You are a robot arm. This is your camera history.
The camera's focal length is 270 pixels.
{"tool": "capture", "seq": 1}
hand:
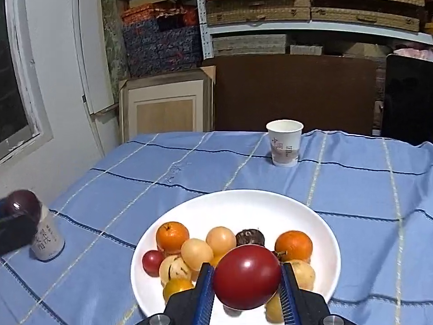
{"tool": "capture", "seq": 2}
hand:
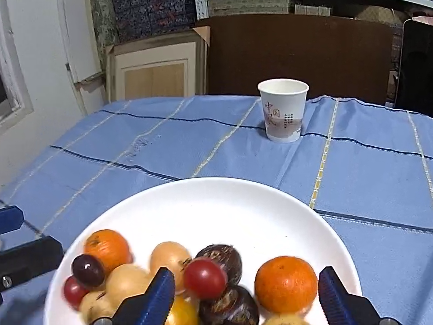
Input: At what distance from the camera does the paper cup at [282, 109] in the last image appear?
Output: 36.3 cm
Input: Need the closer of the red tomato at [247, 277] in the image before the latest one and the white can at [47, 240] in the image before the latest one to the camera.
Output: The red tomato
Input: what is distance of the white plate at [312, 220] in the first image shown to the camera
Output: 36.8 cm
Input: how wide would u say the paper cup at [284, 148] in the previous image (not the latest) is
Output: 6.1 cm
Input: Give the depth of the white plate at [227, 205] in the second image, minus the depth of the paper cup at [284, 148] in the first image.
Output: -25.2 cm
